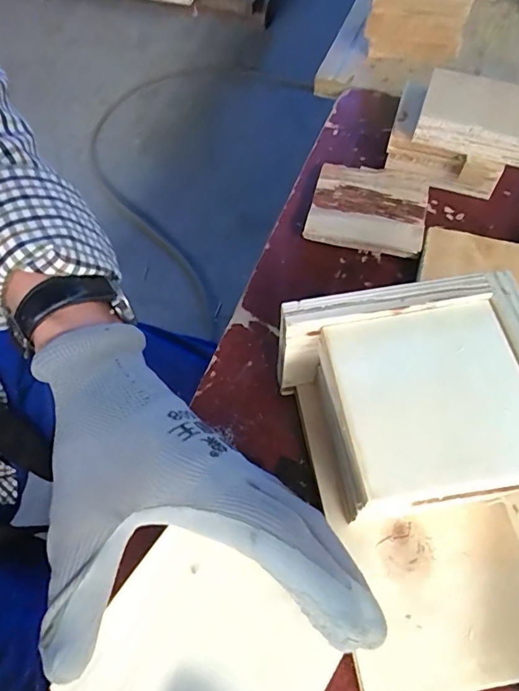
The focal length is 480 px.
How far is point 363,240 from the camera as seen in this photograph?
1.217ft

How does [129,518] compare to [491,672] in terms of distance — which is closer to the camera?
[129,518]

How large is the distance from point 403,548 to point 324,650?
9.4 cm

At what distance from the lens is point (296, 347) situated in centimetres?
26.9

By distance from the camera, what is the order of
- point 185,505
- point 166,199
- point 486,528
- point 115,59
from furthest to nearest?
point 115,59
point 166,199
point 486,528
point 185,505

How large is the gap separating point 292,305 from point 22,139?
0.185 meters

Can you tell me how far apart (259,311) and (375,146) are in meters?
0.200

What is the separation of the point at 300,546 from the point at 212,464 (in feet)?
0.173

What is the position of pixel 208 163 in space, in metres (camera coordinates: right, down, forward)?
(-0.133, -0.473, 1.244)

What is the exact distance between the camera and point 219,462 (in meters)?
0.221

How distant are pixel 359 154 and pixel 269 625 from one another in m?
0.375

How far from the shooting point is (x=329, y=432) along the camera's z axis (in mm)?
294

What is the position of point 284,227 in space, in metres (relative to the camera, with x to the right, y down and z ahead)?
(0.021, -0.096, 0.393)

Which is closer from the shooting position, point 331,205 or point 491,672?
point 491,672

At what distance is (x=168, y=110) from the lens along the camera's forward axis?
1.318m

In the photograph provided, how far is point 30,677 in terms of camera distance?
0.373 metres

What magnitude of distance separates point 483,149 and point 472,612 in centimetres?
31.8

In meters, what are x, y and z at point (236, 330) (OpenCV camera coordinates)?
(-0.017, -0.011, 0.352)

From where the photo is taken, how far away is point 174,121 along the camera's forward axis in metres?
1.314

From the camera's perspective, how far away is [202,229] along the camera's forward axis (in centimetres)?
121.2

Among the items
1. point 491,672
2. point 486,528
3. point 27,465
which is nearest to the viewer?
point 491,672

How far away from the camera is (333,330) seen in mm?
252

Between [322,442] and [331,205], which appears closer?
[322,442]
